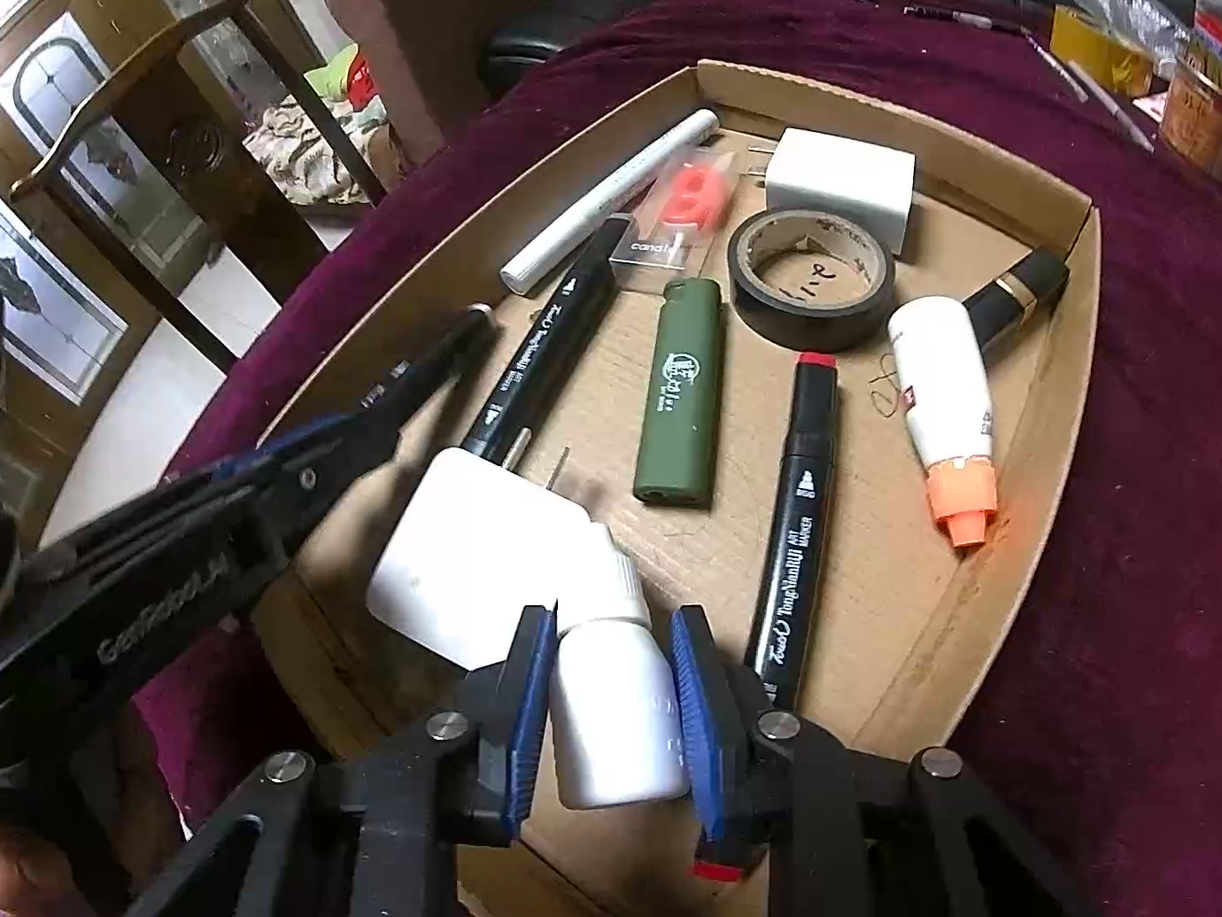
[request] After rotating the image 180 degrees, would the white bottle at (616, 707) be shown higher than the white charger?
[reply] Yes
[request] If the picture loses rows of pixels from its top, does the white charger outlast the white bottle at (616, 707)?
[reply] No
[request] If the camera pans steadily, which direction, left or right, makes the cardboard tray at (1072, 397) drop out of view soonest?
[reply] Left
